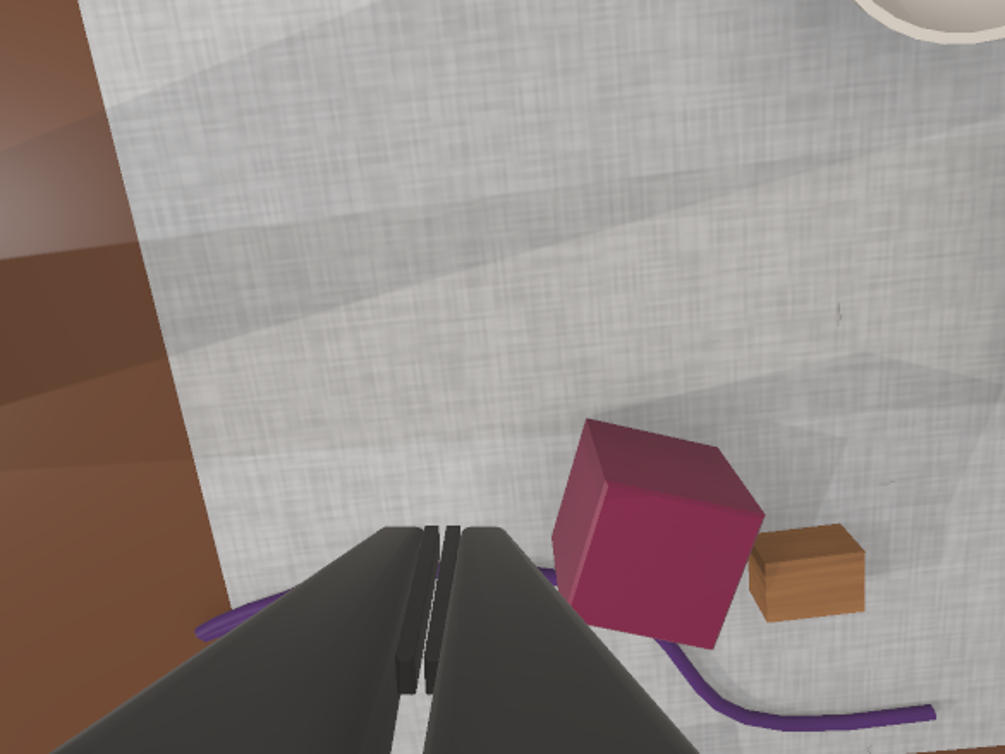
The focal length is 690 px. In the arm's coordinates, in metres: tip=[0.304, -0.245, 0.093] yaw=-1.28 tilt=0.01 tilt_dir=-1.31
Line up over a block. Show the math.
Block: pixel (653, 535)
Spot straight below the gripper: (477, 308)
Offset right in the picture ~ 0.054 m
Offset up in the picture ~ -0.059 m
Picture right, in the arm's axes = (cos(yaw), sin(yaw)) = (cos(-1.28), sin(-1.28)) = (0.287, -0.958)
Picture up, in the arm's axes = (-sin(yaw), cos(yaw)) = (0.958, 0.287)
Move = offset right * picture right + offset up * picture up = 0.054 * (0.287, -0.958) + (-0.059) * (0.958, 0.287) = (-0.041, -0.069) m
New position = tip + move = (0.304, -0.245) + (-0.041, -0.069) = (0.263, -0.314) m
Distance to move = sqrt((-0.041)**2 + (-0.069)**2) = 0.080 m
Lined up before the move (within 0.02 m)? 0.080 >= 0.02, so no
